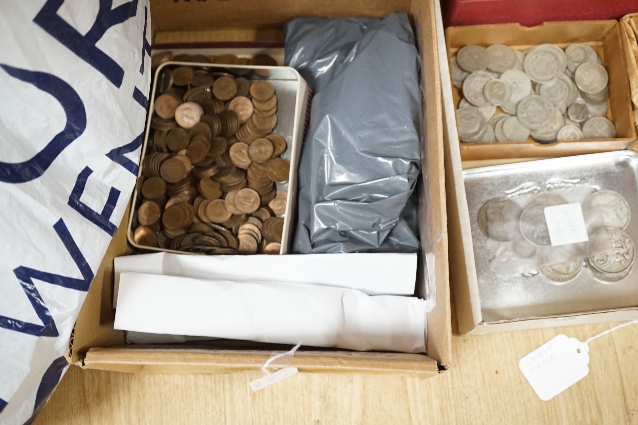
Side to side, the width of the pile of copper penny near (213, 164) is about 4.9 inches.
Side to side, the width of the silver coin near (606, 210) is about 1.6 inches.
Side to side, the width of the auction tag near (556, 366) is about 1.6 inches.
